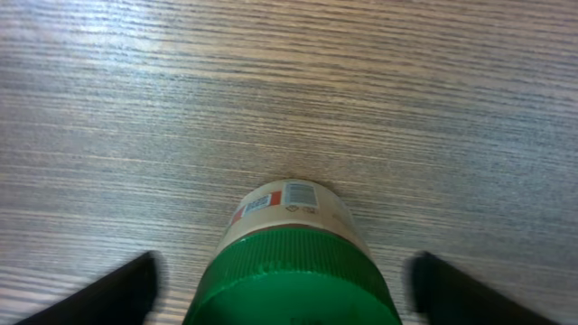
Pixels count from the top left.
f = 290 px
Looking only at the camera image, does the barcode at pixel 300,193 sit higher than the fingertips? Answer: Yes
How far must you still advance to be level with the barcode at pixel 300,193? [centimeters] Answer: Approx. 3.9 centimeters
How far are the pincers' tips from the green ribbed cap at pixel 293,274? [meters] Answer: Approx. 0.018 meters
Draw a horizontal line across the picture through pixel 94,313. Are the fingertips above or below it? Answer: Above
